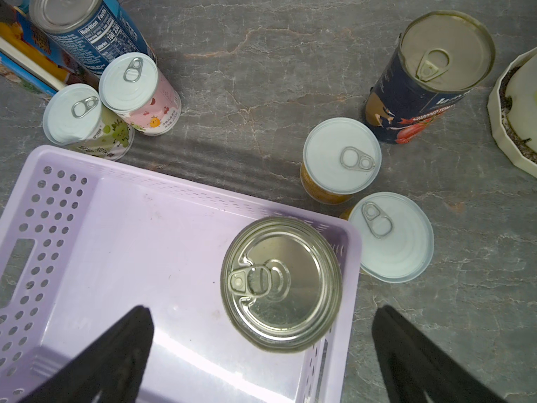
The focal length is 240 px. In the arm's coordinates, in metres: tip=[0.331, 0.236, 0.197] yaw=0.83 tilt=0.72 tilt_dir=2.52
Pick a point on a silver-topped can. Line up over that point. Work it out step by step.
Silver-topped can: at (81, 126)
Where the gripper would land: (271, 293)
Error right in the image ≈ -0.218 m
Error up in the image ≈ 0.154 m
Image right, in the arm's axes = (cos(yaw), sin(yaw)) = (cos(0.83), sin(0.83)) = (0.675, 0.738)
Image up, in the arm's axes = (-sin(yaw), cos(yaw)) = (-0.738, 0.675)
Move = error right × image right + error up × image up = -0.218 × (0.675, 0.738) + 0.154 × (-0.738, 0.675) = (-0.261, -0.057) m
Goal = tip + move = (0.331, 0.236) + (-0.261, -0.057) = (0.070, 0.179) m
Length of the move = √((-0.261)² + (-0.057)²) = 0.267 m
Lined up before moving (within 0.02 m)? 0.267 ≥ 0.02, so no
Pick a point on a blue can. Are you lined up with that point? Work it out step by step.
Blue can: at (77, 12)
Where the gripper would land: (271, 293)
Error right in the image ≈ -0.199 m
Error up in the image ≈ 0.247 m
Image right, in the arm's axes = (cos(yaw), sin(yaw)) = (cos(0.83), sin(0.83)) = (0.675, 0.738)
Image up, in the arm's axes = (-sin(yaw), cos(yaw)) = (-0.738, 0.675)
Move = error right × image right + error up × image up = -0.199 × (0.675, 0.738) + 0.247 × (-0.738, 0.675) = (-0.317, 0.020) m
Goal = tip + move = (0.331, 0.236) + (-0.317, 0.020) = (0.014, 0.256) m
Length of the move = √((-0.317)² + 0.020²) = 0.318 m
Lined up (within 0.02 m)? 0.318 ≥ 0.02, so no
